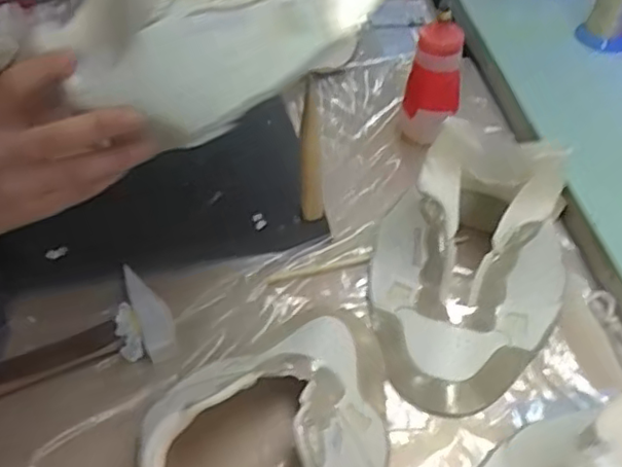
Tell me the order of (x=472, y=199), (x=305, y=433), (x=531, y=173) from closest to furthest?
(x=305, y=433), (x=531, y=173), (x=472, y=199)

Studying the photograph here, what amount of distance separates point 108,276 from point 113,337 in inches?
3.30

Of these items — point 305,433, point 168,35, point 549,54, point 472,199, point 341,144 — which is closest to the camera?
point 168,35

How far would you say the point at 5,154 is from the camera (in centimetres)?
37.1

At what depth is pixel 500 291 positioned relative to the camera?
0.54 metres

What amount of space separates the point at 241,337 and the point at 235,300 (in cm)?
3.8

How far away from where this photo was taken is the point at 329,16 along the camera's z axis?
0.39m

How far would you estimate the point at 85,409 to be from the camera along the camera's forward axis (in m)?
0.51

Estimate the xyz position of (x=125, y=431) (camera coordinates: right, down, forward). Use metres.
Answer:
(-0.141, 0.151, 0.497)

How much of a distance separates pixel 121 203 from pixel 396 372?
27.8 centimetres

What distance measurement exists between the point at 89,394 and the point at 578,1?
0.84 m

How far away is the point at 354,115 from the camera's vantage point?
75.7 centimetres

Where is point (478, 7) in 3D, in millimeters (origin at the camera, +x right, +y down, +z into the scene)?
(253, -341, 984)

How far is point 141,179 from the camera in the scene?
554 millimetres

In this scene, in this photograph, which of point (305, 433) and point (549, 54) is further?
point (549, 54)

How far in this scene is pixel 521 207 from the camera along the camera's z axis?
0.56 meters

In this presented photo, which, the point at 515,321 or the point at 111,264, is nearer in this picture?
the point at 515,321

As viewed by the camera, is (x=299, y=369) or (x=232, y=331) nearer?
(x=299, y=369)

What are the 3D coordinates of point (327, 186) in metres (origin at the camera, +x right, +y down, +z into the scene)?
(0.017, -0.049, 0.686)

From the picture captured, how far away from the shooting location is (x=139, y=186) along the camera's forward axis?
1.839 feet

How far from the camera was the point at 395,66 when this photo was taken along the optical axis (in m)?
0.83

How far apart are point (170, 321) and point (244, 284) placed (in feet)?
0.24

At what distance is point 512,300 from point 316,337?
6.58 inches
